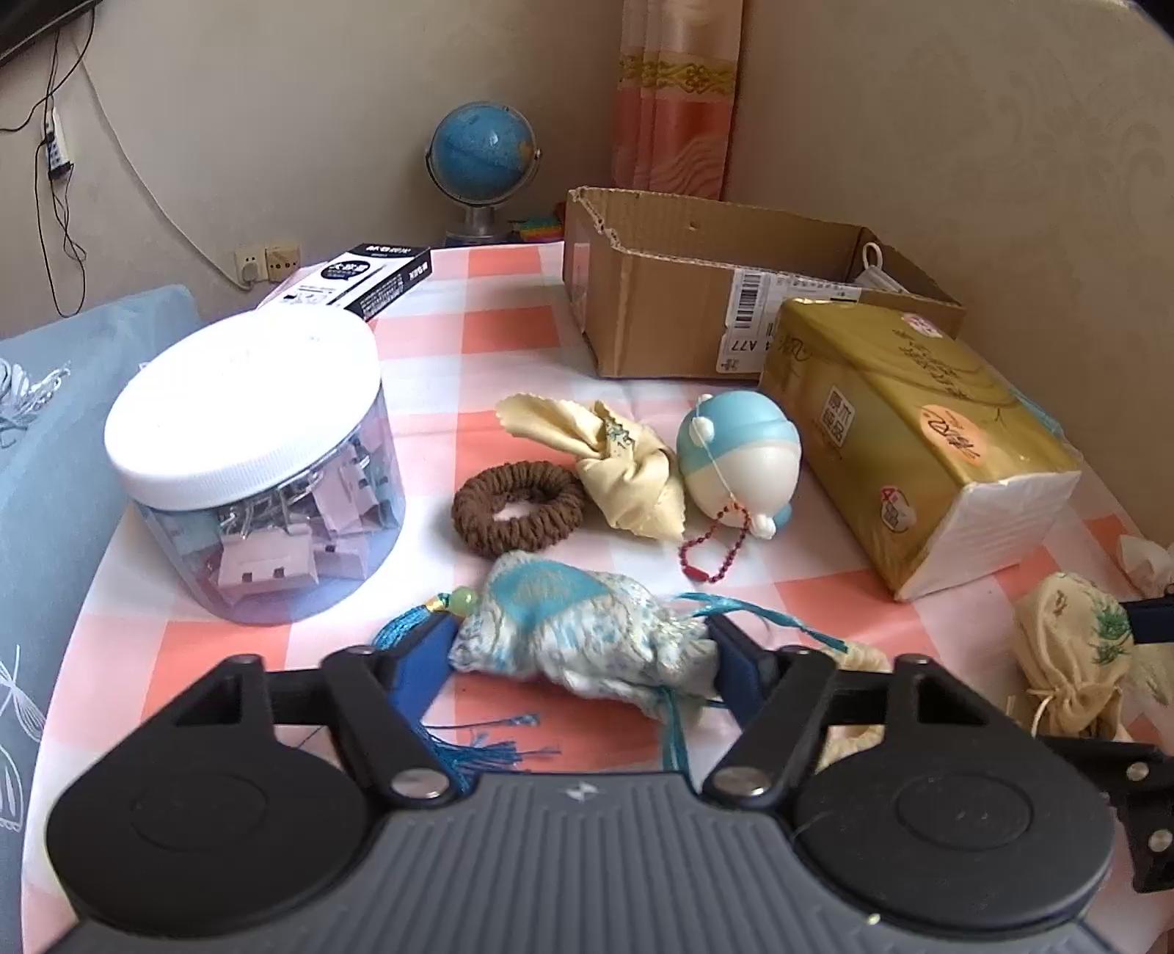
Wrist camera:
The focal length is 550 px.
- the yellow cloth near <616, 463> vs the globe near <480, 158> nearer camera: yellow cloth
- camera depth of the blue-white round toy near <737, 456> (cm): 17.9
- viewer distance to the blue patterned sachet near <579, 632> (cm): 13.2
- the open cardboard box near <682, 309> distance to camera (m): 0.244
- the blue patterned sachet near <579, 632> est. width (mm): 33
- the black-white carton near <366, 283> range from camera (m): 0.317
